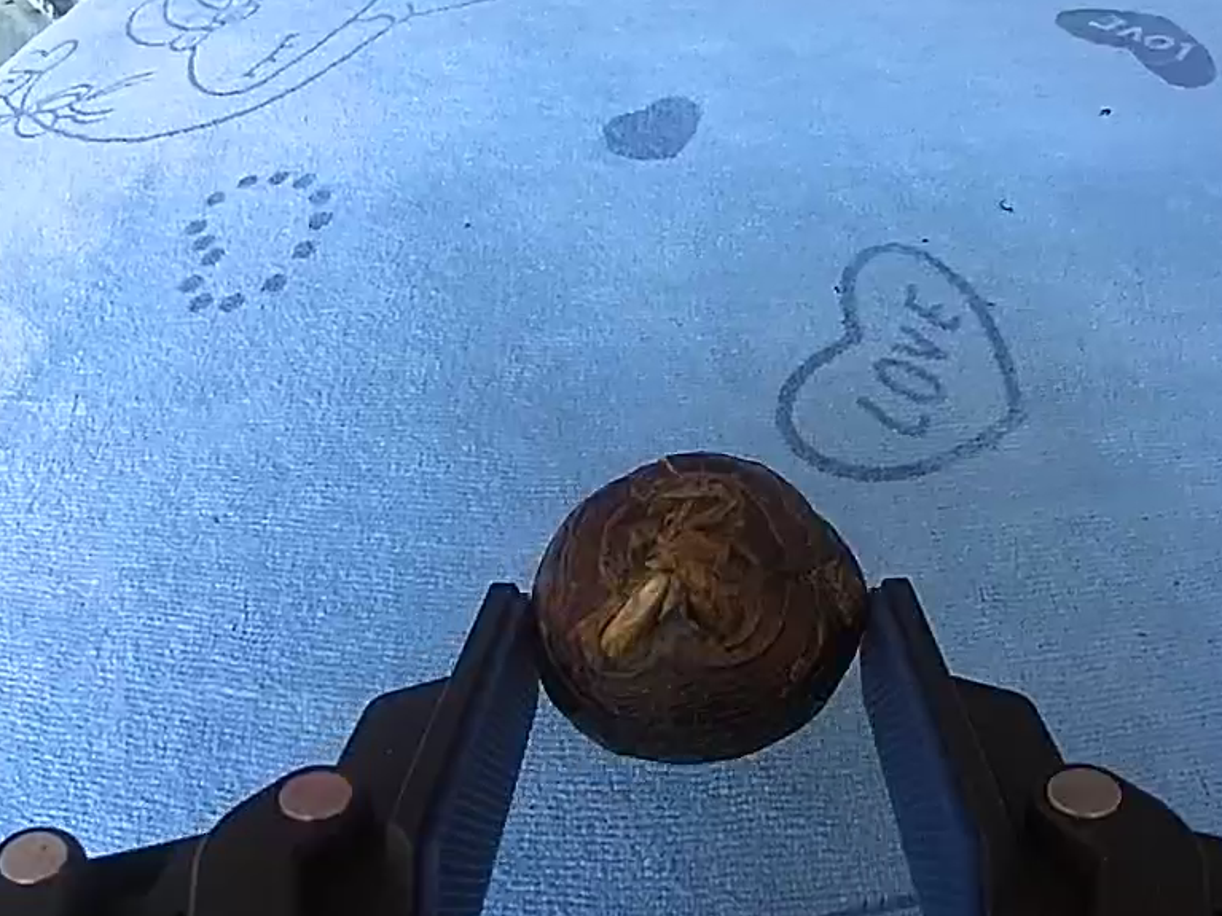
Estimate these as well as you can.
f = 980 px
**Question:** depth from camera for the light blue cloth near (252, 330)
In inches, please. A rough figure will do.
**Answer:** 9

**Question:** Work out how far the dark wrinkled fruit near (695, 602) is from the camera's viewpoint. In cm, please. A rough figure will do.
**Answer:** 11

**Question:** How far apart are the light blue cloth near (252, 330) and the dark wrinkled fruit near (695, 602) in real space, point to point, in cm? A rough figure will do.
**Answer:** 18

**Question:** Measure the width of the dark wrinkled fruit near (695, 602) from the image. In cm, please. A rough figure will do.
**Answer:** 4

